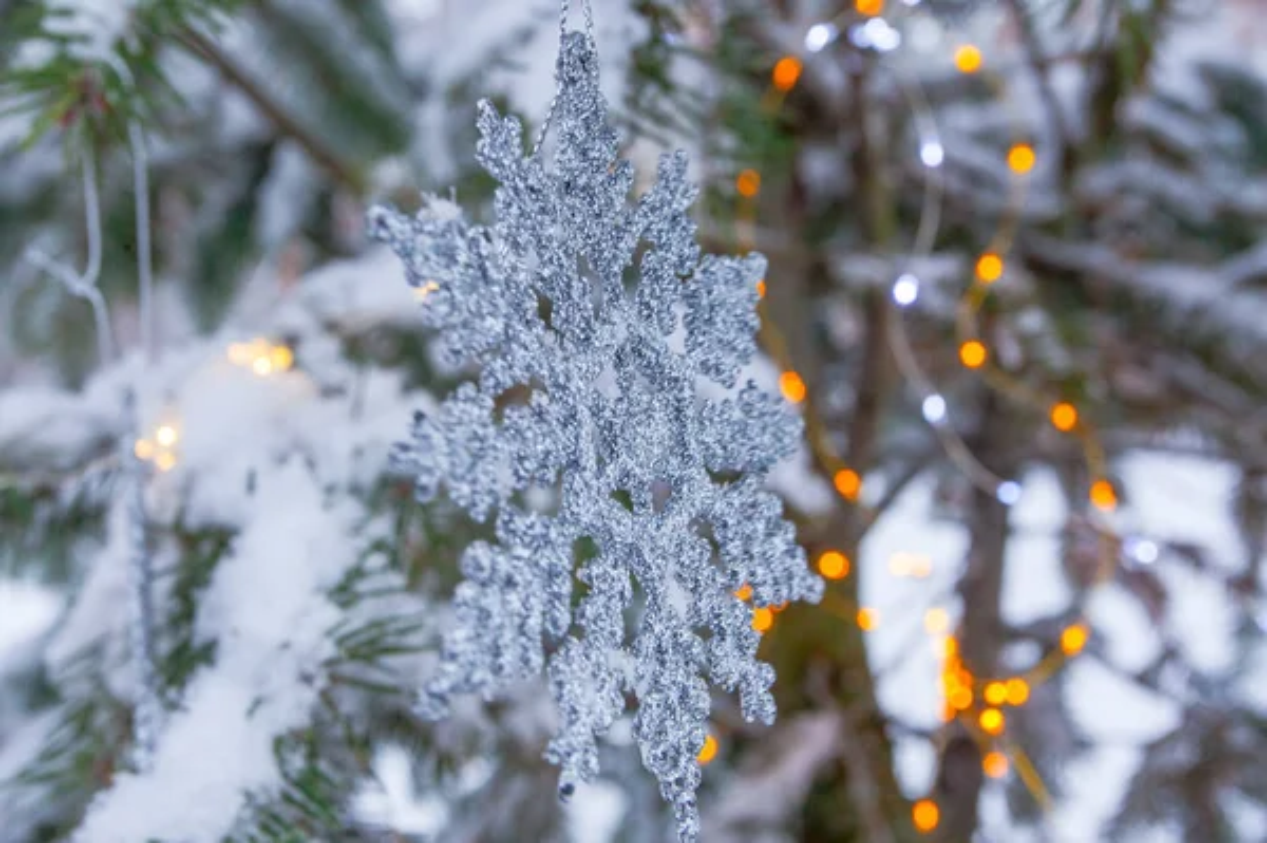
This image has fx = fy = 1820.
Operator: Where along the depth axis is the yellow string light located at (997, 381), counting from the camera?
Robot: 114.9 cm
Operator: Where along the depth axis is the fir tree branch located at (275, 113), counting from the camera?
Robot: 103.9 cm
Operator: Jaw opening for the fir tree branch located at (275, 113)?
Robot: 1.0 cm
